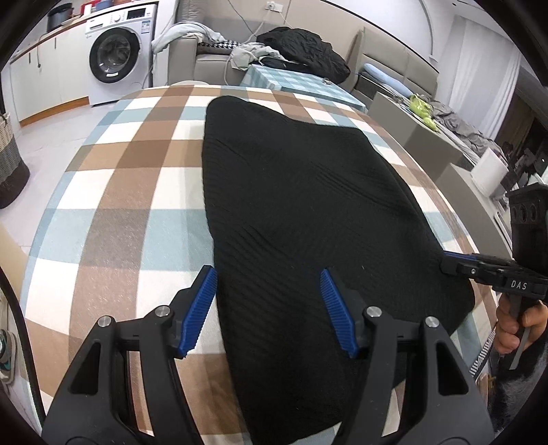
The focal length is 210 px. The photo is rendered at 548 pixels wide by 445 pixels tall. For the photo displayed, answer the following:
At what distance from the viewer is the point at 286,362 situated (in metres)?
0.12

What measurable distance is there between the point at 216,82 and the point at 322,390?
187.2 centimetres

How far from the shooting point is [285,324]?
13.2cm

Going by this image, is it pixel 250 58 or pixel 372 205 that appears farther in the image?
pixel 250 58

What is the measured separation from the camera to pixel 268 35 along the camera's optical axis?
1.40m

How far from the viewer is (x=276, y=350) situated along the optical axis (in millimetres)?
121

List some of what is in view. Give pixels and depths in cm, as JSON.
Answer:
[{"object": "checked tablecloth", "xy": [113, 205], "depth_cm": 20.4}]

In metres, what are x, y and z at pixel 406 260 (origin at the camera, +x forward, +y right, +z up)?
(0.188, 0.145, -0.043)

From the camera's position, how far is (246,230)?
171mm

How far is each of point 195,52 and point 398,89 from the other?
2912 mm

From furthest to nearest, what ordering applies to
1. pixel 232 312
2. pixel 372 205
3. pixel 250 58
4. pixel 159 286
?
pixel 250 58 → pixel 372 205 → pixel 159 286 → pixel 232 312

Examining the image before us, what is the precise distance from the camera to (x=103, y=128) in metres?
0.30

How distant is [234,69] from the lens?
54.35 inches

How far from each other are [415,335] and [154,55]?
2206mm

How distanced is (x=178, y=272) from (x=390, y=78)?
12.057 feet

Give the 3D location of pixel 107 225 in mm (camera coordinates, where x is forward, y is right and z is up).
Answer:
(187, -177, -7)

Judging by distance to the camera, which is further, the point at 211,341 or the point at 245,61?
the point at 245,61

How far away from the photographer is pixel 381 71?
250.4 cm
